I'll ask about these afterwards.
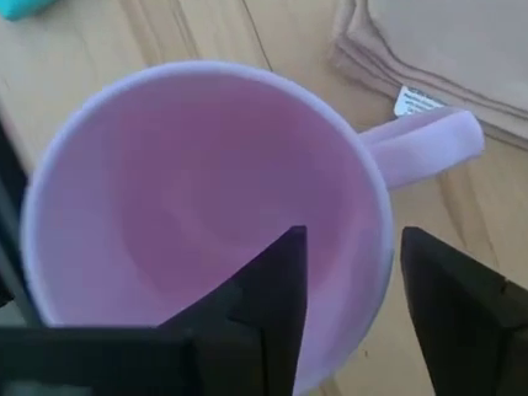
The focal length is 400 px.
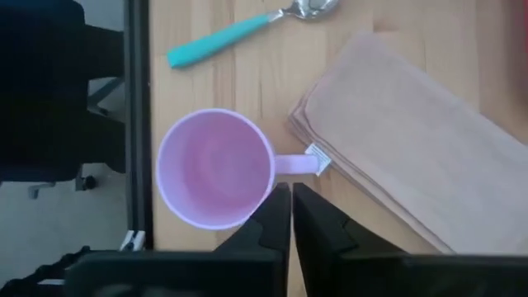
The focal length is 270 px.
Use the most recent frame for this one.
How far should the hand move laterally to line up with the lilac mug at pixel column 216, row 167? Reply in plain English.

The left/right gap between the gripper fingers and the lilac mug at pixel column 216, row 167 measures 0.062 m left.

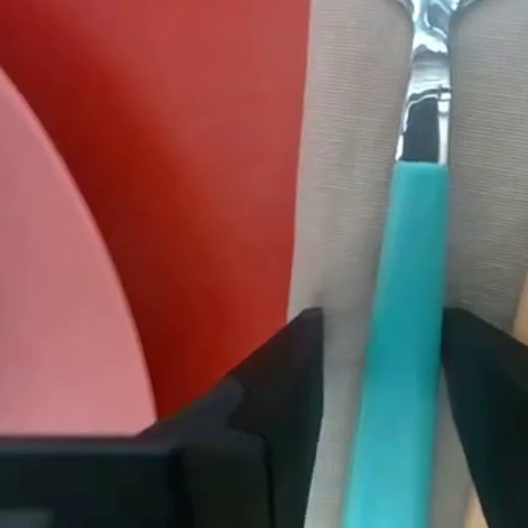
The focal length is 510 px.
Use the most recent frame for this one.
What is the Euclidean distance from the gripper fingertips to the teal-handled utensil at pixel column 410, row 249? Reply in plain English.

The Euclidean distance from the gripper fingertips to the teal-handled utensil at pixel column 410, row 249 is 0.023 m.

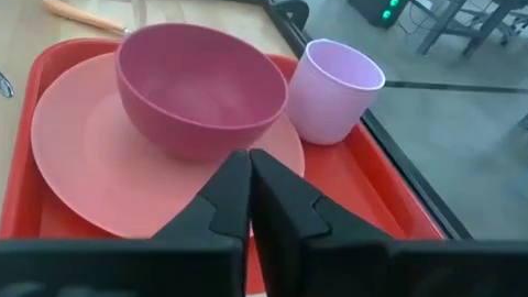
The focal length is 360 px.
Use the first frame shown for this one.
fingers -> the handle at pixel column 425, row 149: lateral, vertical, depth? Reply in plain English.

To touch the handle at pixel column 425, row 149, the robot must shift its gripper 0.017 m right, 0.024 m up and 0.005 m forward.

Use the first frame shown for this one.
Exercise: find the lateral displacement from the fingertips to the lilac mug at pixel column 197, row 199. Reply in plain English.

The off-center distance of the lilac mug at pixel column 197, row 199 from the gripper centerline is 0.057 m left.

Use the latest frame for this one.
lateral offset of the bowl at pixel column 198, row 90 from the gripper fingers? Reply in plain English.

Compared with the fingertips, the bowl at pixel column 198, row 90 sits off to the side by 0.033 m left.

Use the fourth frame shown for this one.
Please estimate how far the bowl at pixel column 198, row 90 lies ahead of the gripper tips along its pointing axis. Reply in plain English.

The approach depth from the fingertips to the bowl at pixel column 198, row 90 is about 0.269 m.

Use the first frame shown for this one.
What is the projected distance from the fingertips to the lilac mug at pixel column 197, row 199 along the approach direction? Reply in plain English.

The approach depth from the fingertips to the lilac mug at pixel column 197, row 199 is about 0.040 m.

